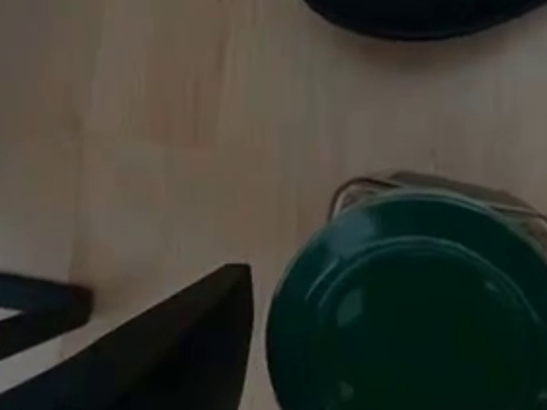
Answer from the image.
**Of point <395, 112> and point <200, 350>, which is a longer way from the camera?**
point <395, 112>

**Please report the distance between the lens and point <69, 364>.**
3.0 in

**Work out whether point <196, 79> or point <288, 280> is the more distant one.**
point <196, 79>

